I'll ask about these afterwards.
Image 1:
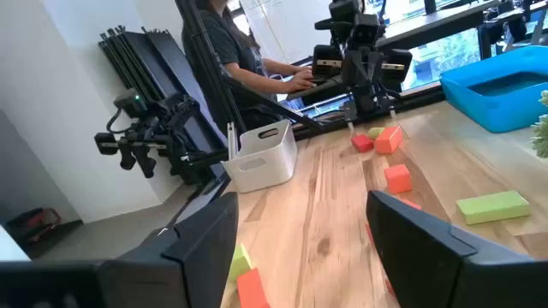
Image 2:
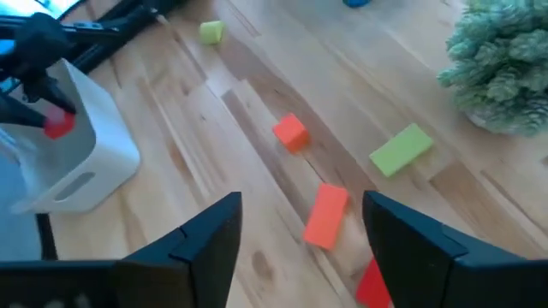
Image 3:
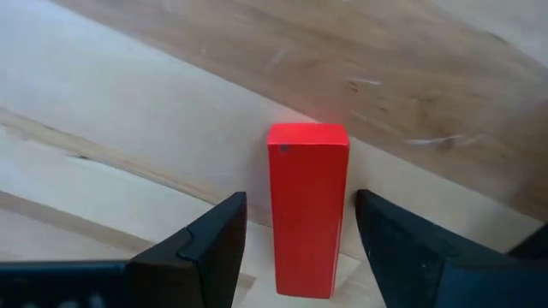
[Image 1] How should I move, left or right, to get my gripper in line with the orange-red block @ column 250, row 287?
left

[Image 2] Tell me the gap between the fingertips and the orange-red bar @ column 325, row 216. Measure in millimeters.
175 mm

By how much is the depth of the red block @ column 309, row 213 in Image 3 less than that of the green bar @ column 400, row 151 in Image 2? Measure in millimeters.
199 mm

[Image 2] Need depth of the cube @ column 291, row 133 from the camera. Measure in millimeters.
315 mm

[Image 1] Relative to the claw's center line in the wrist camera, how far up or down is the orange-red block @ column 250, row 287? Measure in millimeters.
200 mm down

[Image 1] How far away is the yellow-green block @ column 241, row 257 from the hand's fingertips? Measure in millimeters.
277 mm

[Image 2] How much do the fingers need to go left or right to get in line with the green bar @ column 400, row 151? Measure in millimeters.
115 mm right

